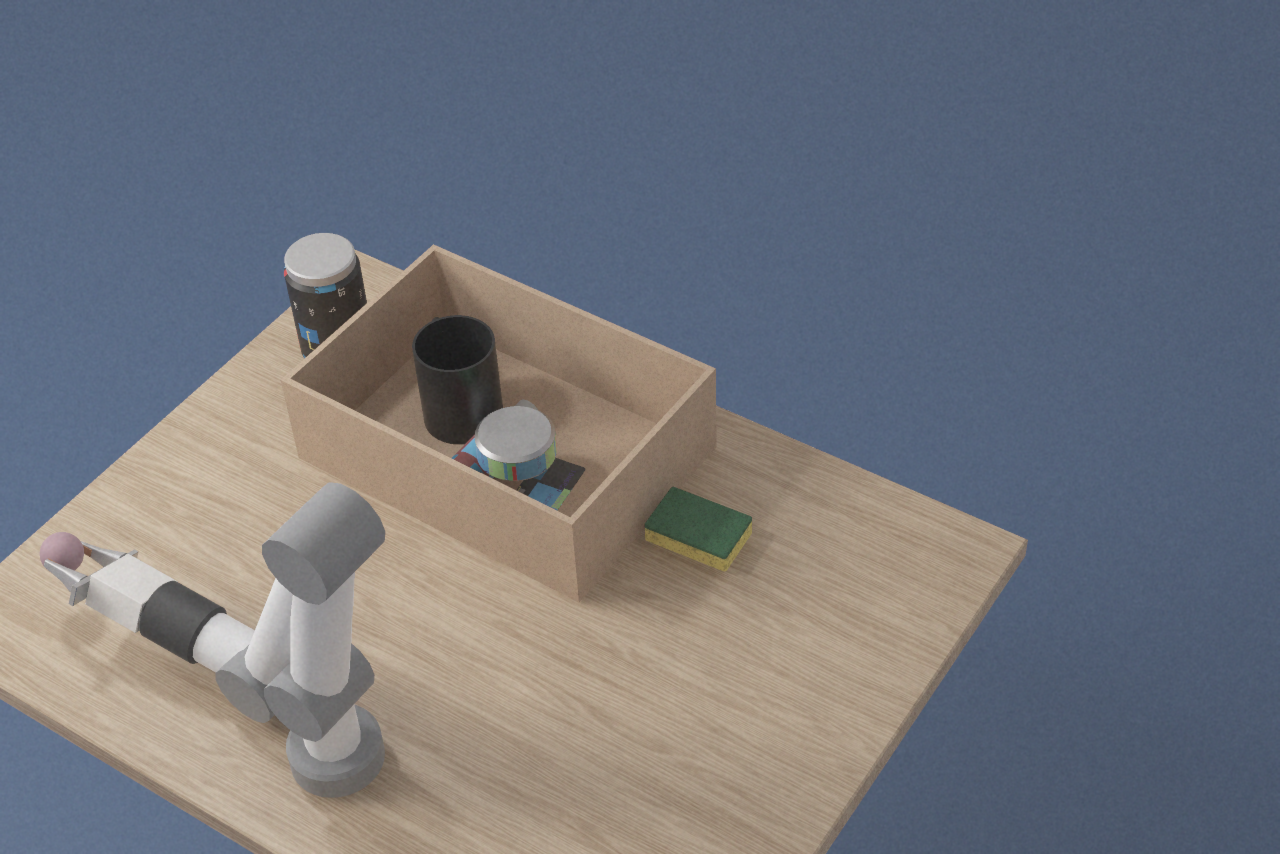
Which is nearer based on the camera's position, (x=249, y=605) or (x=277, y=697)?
(x=277, y=697)

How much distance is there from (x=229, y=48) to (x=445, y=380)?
7.231 feet

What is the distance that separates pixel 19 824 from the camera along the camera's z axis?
2.74 meters

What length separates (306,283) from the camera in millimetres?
2148

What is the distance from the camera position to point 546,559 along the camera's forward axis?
77.67 inches

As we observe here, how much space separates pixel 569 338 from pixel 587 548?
29.9cm

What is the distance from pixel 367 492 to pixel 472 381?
0.548 feet

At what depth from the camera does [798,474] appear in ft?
6.90

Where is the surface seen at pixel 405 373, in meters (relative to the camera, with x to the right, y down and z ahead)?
(-0.269, -0.061, 2.230)

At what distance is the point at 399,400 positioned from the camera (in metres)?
2.20

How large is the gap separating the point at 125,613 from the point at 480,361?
0.45 m

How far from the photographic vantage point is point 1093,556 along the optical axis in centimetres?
301.0

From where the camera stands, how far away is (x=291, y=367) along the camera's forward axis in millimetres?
2248

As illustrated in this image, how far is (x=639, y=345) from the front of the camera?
6.856ft

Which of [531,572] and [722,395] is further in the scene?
[722,395]

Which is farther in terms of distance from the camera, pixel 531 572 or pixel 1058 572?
pixel 1058 572

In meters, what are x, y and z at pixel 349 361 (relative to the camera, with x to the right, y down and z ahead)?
(-0.320, -0.072, 2.144)
